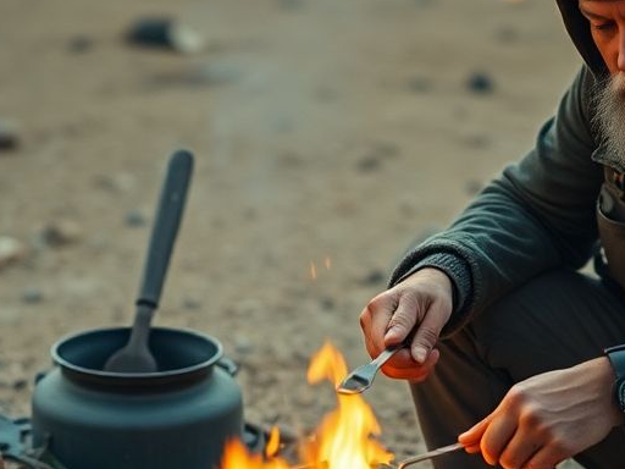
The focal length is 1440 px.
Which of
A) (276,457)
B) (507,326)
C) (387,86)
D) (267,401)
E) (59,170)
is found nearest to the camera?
(507,326)

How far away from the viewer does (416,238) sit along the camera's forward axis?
262 inches

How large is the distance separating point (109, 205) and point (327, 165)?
129 cm

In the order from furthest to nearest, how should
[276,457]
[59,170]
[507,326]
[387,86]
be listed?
1. [387,86]
2. [59,170]
3. [276,457]
4. [507,326]

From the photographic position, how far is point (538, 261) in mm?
3628

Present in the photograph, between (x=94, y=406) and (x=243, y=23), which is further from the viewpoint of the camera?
(x=243, y=23)

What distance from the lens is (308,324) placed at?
5.74m

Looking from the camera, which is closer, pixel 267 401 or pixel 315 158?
pixel 267 401

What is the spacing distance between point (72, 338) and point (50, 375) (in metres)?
0.13

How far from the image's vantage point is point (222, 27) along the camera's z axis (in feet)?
36.0

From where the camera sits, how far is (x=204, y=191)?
7.45 metres

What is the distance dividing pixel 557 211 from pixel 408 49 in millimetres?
6873

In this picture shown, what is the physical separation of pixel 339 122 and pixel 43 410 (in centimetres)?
481

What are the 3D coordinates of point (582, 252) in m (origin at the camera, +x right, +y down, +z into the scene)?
(0.70, 0.05, 3.76)

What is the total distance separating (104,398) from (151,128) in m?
4.63

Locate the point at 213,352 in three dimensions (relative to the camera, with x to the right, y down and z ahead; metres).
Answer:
(-0.30, 0.35, 4.26)

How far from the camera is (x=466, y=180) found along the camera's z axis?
7.55m

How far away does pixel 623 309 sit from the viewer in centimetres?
362

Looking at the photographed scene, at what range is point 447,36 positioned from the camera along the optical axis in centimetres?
1078

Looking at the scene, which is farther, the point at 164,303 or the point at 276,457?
the point at 164,303

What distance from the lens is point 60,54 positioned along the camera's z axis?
33.5 ft

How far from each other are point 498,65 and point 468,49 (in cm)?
50

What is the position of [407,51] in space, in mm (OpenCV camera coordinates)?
(673, -1295, 10353)
